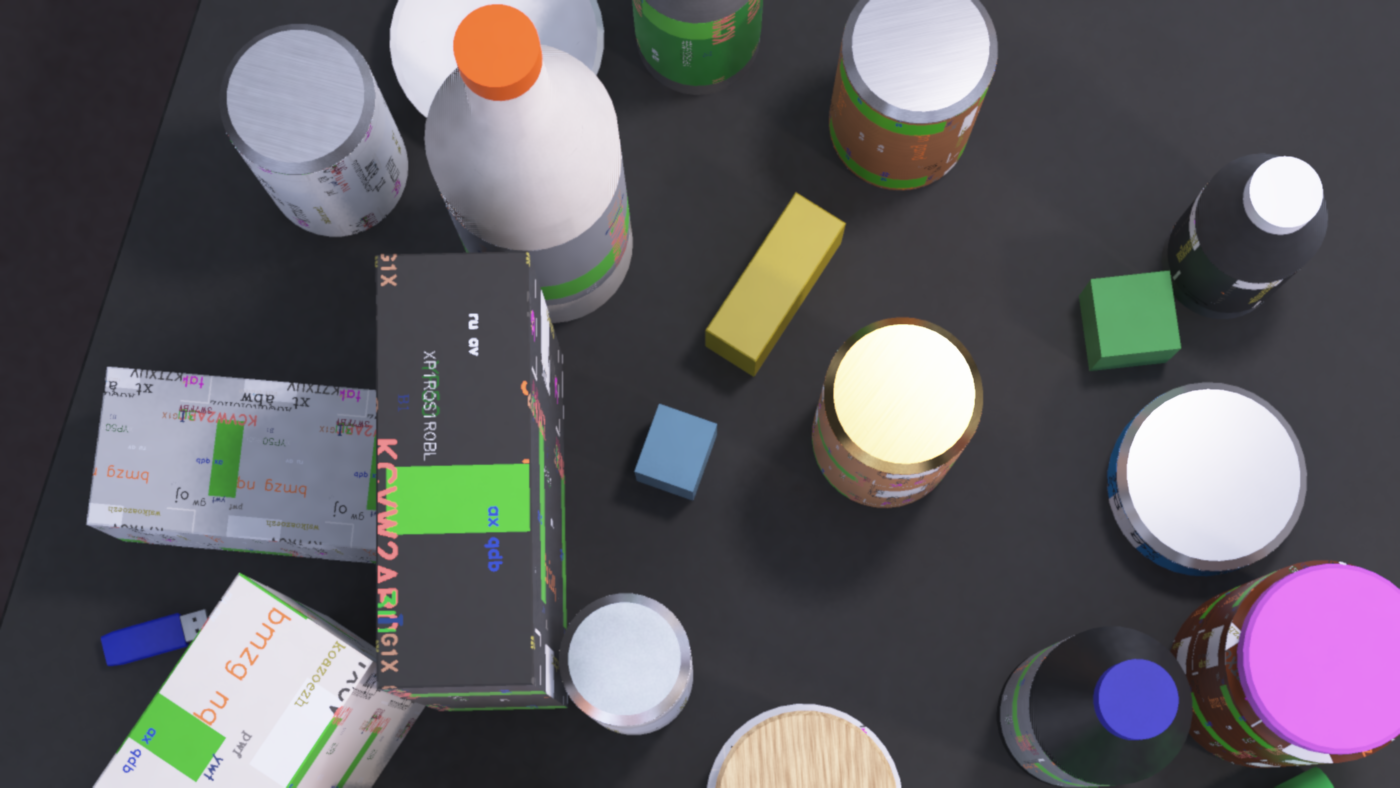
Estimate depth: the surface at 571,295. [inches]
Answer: around 42.5 inches
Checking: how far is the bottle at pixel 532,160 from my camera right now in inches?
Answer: around 35.9 inches
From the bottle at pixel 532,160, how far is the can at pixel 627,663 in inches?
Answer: around 8.1 inches
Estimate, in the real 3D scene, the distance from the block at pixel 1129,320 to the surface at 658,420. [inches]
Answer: around 8.5 inches
